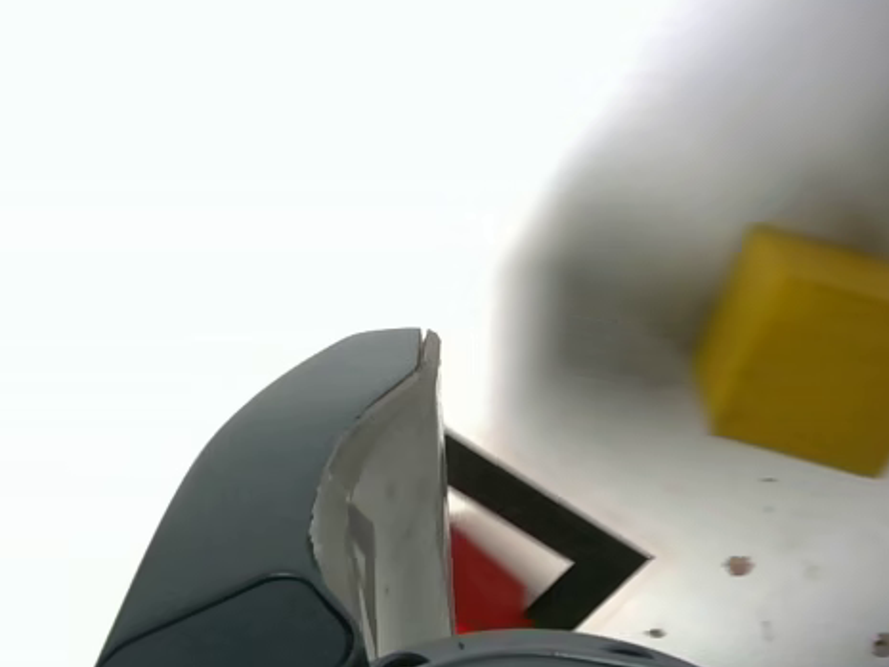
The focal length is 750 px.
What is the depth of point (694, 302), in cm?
19.6
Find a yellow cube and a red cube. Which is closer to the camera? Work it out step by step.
Yellow cube: at (830, 348), depth ≈ 15.6 cm
Red cube: at (480, 587), depth ≈ 23.5 cm
Comparison: 15.6 < 23.5
Closer to the camera: yellow cube
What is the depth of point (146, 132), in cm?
20.1
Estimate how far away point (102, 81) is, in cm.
19.6
